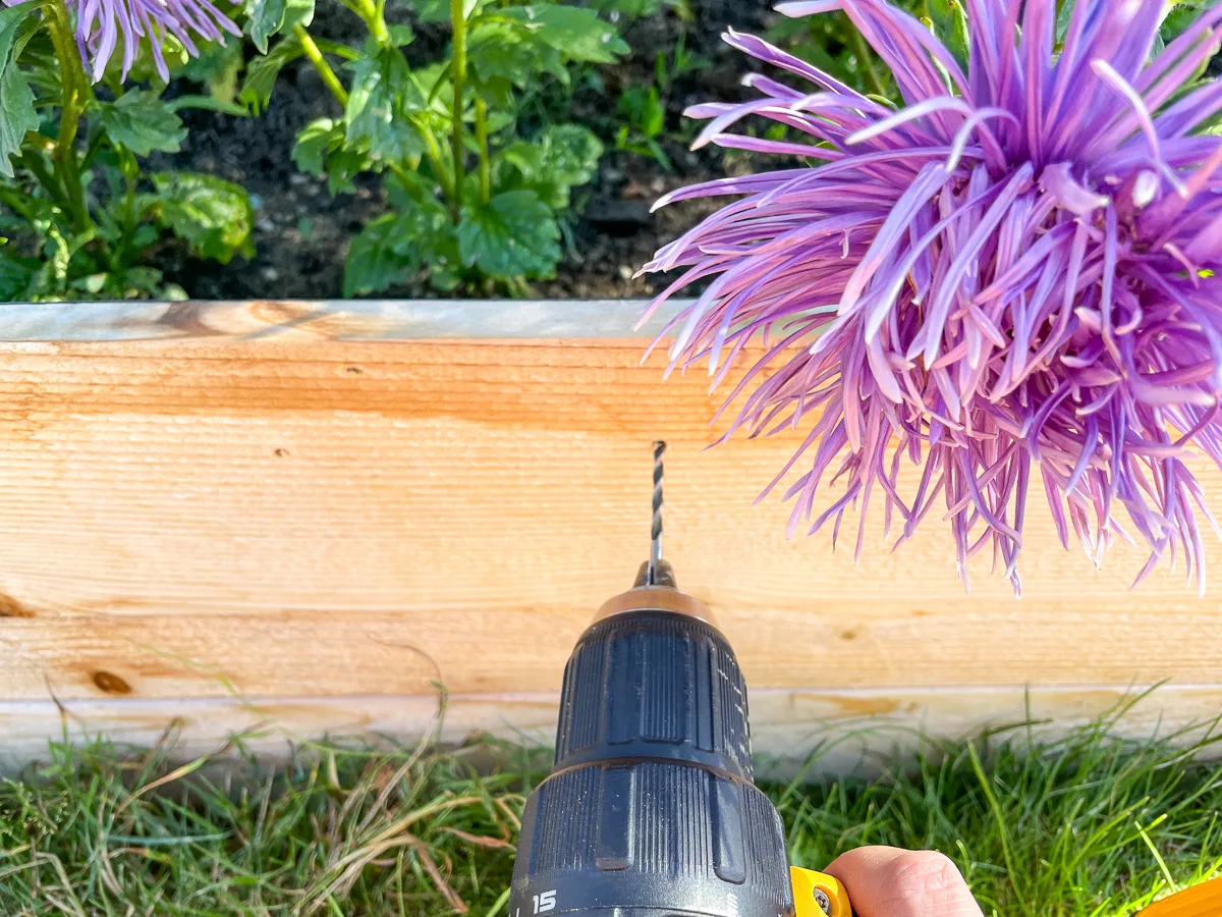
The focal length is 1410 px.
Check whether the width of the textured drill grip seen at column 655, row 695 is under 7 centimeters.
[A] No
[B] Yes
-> B
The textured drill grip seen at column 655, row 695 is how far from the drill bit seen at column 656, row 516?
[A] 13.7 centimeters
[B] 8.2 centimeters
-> B
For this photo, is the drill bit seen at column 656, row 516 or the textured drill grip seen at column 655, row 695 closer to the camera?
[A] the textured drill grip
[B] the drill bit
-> A
